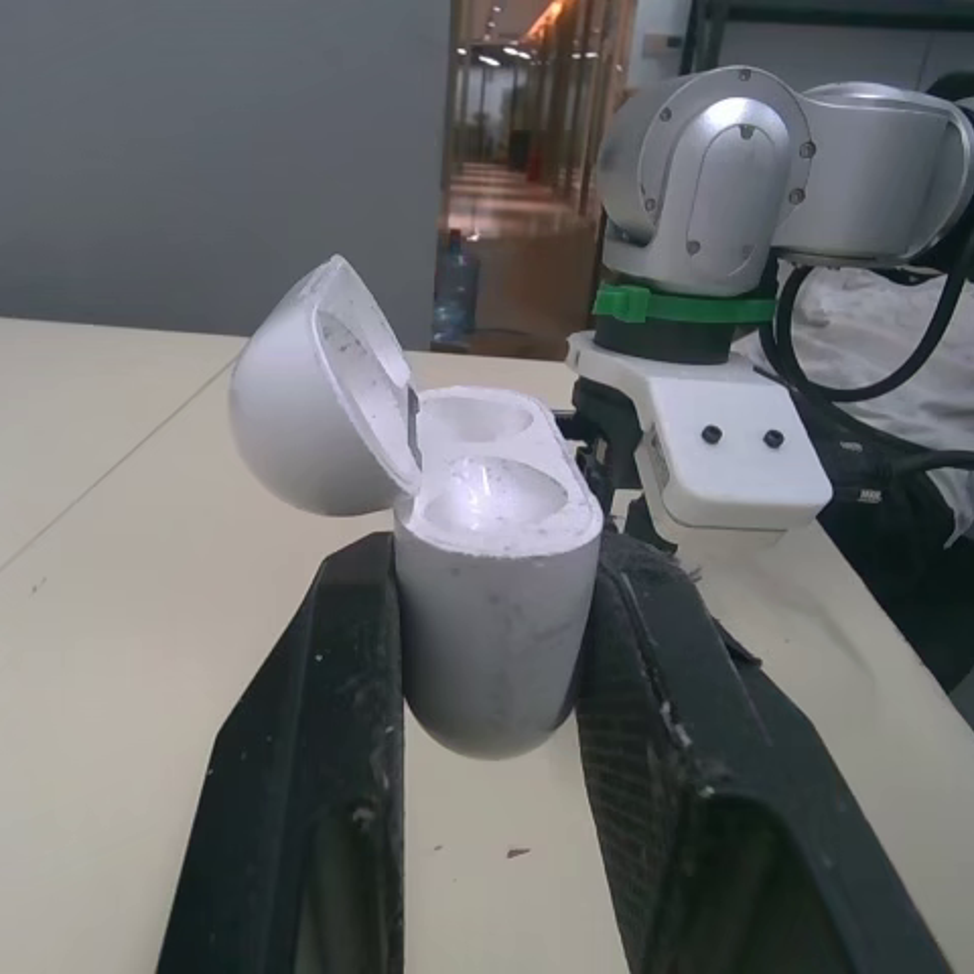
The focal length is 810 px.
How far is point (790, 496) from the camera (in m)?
0.21
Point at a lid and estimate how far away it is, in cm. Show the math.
Location: (321, 394)
Endpoints: (275, 309), (376, 510)
Apparent size = sqrt((376 - 275)^2 + (510 - 309)^2) = 225 px
Real size ≈ 2.2 cm
Distance = focal length * real size / apparent size = 810 * 2.2 / 225 = 7.9 cm
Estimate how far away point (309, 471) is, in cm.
7.8
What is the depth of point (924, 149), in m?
0.24
